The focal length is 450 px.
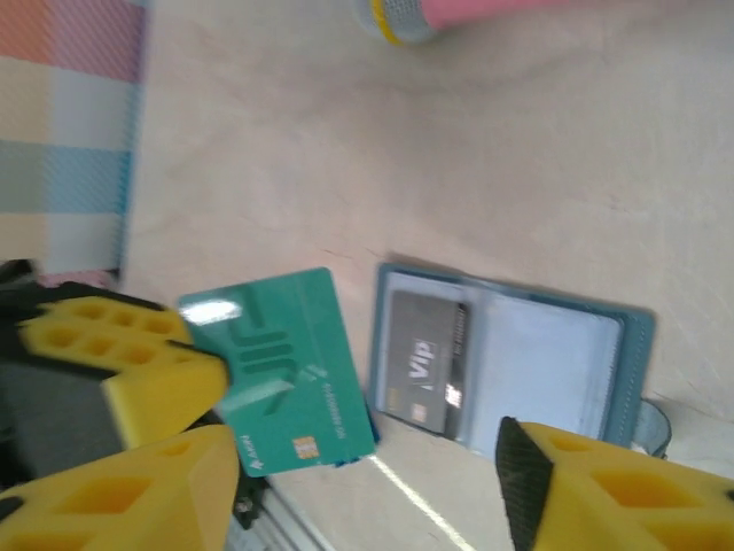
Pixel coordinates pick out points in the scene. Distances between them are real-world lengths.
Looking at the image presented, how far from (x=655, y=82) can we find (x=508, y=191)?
7.9 centimetres

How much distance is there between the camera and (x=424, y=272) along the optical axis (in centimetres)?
27.7

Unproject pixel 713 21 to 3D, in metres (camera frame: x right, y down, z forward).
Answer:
(0.142, -0.103, 0.181)

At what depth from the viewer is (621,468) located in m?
0.069

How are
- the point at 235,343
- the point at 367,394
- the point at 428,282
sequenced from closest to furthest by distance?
the point at 235,343, the point at 428,282, the point at 367,394

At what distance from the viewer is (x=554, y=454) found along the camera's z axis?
0.073m

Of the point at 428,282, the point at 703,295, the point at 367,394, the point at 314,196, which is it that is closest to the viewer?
the point at 703,295

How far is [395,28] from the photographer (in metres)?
0.238

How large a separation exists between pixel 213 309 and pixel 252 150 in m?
0.269

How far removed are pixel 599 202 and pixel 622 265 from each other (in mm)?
32

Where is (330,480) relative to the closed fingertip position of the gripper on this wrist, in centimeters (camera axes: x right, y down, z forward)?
(-2.7, 13.1, 27.4)

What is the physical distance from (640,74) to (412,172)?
5.04 inches

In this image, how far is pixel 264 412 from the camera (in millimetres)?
168

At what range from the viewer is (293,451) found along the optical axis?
17.3 centimetres

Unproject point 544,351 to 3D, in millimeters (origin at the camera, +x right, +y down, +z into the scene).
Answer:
(94, 38, 231)

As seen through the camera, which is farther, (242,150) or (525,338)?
(242,150)

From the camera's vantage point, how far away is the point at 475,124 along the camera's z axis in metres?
0.252

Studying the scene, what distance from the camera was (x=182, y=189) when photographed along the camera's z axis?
0.474 m

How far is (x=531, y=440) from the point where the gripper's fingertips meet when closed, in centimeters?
3.2

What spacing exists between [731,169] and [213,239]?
39.6 centimetres

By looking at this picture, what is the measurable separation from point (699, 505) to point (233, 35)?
0.438m

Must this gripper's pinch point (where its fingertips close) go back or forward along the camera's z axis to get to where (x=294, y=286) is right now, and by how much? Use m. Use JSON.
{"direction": "forward", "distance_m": 0.051}

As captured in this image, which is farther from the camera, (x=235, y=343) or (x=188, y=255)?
(x=188, y=255)

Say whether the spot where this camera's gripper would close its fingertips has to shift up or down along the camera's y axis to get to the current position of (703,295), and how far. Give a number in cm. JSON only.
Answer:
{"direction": "up", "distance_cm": 2.7}

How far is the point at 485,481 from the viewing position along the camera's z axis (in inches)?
10.70

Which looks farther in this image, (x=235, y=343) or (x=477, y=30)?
(x=477, y=30)

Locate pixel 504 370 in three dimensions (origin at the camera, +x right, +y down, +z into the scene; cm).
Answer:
(7.8, 5.1, 24.6)
